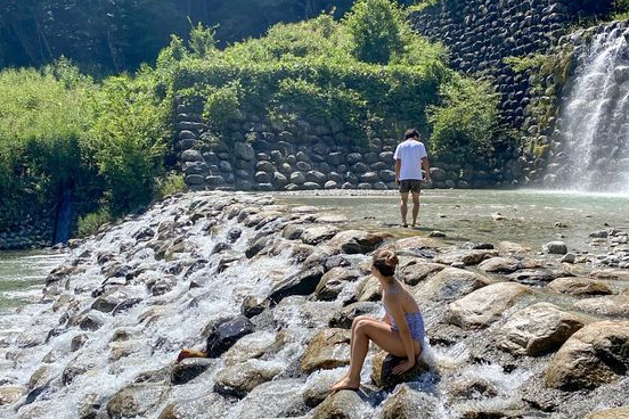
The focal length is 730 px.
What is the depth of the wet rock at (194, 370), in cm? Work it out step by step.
Endpoints: (170, 377), (213, 363)
Actual span: about 34.8 cm
Span in the image = sqrt((213 - 170)^2 + (377 - 363)^2) = 45 px
Distance = focal length * actual span / span in the image = 730 * 34.8 / 45 = 564.5 cm
